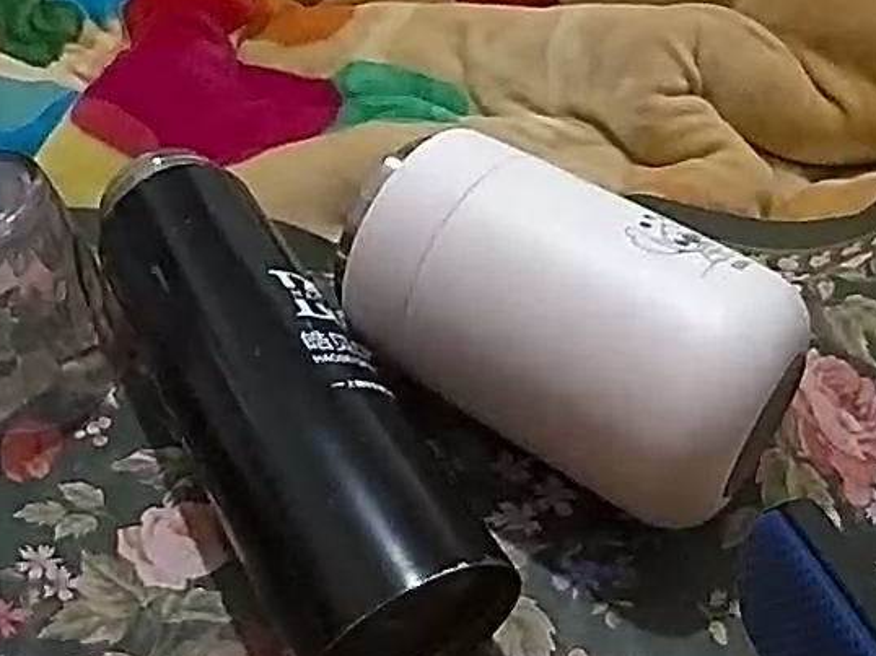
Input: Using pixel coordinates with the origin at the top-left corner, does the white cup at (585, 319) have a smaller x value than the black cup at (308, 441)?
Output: no
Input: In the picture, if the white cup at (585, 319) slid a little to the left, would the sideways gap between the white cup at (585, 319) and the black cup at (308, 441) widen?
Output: no
